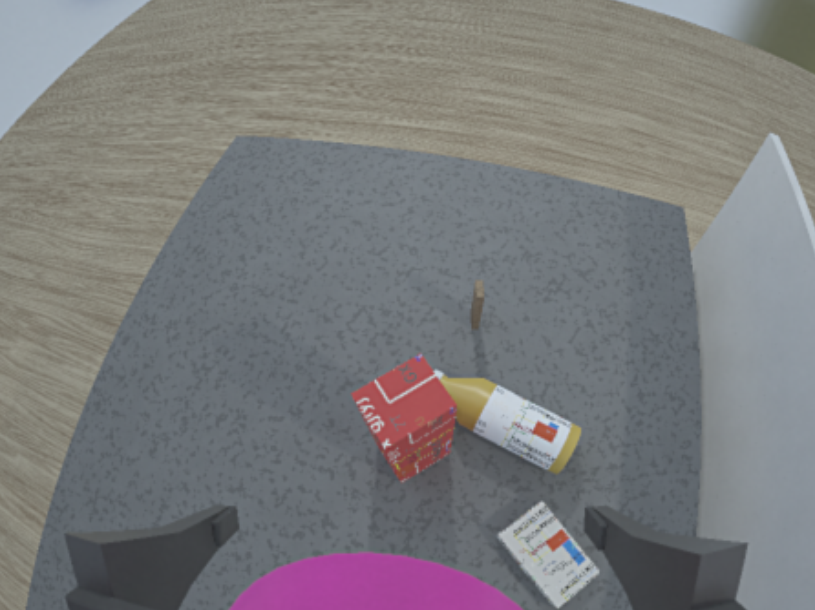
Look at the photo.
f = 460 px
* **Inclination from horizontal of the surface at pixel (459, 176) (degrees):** 0
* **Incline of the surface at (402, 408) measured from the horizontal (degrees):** 0
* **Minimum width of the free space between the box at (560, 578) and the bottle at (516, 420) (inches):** 1.5
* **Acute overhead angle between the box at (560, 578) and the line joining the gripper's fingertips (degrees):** 55
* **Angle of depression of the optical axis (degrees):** 59
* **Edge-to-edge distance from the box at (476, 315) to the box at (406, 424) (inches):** 6.0
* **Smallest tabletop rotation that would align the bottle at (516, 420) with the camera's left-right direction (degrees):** 32
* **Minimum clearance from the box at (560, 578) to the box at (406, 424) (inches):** 5.0
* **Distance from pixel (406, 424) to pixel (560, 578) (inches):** 11.9
